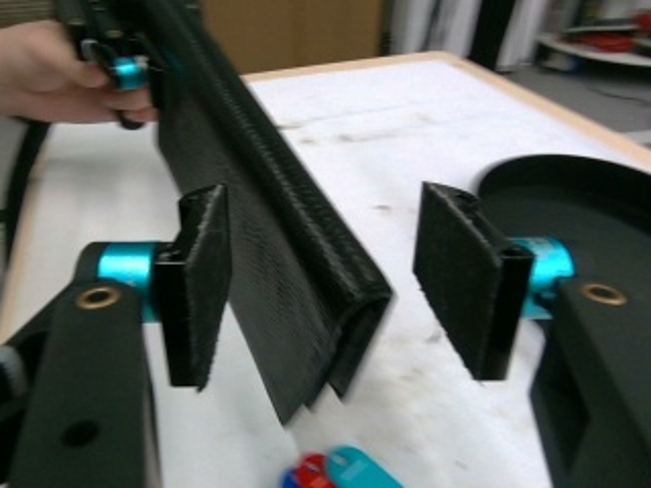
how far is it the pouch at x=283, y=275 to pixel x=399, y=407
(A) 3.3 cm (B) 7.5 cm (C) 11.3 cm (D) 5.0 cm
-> C
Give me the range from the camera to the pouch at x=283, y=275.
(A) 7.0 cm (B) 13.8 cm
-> B
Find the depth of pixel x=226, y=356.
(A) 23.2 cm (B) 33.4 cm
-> A
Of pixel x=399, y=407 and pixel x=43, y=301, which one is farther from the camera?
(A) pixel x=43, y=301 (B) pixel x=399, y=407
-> A
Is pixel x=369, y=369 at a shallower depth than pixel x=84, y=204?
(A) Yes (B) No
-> A
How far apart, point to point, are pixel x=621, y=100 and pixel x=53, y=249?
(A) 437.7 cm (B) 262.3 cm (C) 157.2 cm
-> B
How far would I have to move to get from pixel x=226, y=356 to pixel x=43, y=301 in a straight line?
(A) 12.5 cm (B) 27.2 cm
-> A
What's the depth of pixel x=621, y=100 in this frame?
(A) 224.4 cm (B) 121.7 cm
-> A
